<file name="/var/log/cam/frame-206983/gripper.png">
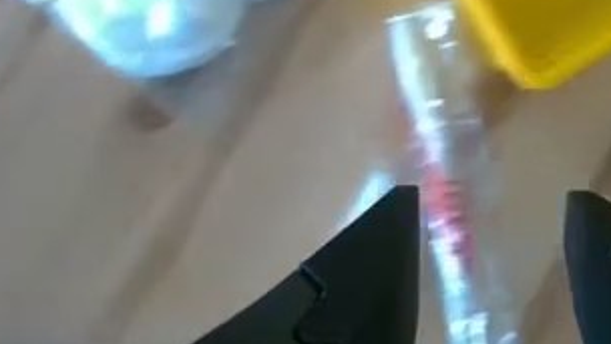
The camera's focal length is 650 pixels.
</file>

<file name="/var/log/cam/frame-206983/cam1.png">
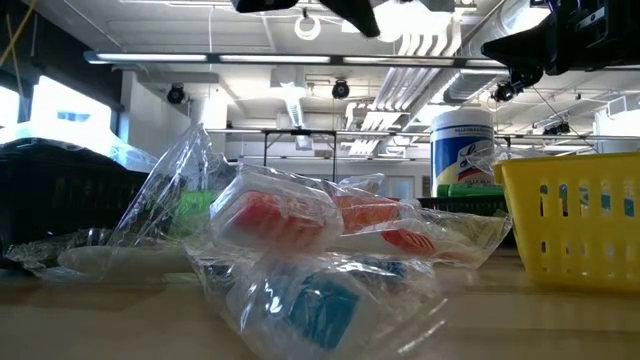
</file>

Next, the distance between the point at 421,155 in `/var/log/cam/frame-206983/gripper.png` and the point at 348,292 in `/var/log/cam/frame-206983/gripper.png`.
17.8 cm
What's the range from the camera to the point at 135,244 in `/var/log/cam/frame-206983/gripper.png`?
24.5 cm
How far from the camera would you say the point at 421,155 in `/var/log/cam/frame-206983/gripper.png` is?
24.4 cm
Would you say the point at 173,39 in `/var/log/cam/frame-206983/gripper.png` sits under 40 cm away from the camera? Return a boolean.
true
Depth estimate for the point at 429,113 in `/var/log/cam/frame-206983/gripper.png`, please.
22.9 cm
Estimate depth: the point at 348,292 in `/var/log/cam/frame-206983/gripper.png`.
7.1 cm
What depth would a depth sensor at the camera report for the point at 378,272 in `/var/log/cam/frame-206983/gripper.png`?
7.5 cm
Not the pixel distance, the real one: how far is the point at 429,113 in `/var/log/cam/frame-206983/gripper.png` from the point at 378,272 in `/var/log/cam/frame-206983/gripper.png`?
16.1 cm
